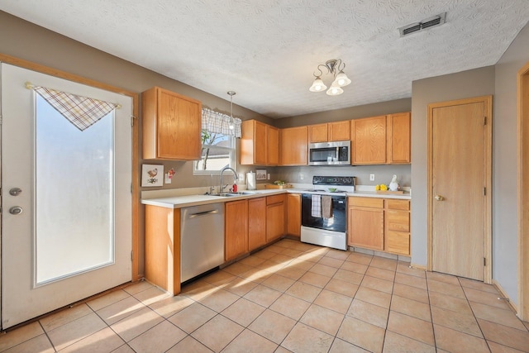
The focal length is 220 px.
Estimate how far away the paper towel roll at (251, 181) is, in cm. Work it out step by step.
Edge pixels: (250, 171), (251, 190)
Physical span ≈ 34.0 cm
Span in pixels = √((251 − 250)² + (190 − 171)²) = 19 px
Distance = focal length × physical span ÷ span in pixels = 220 × 34.0 ÷ 19 = 393.7 cm
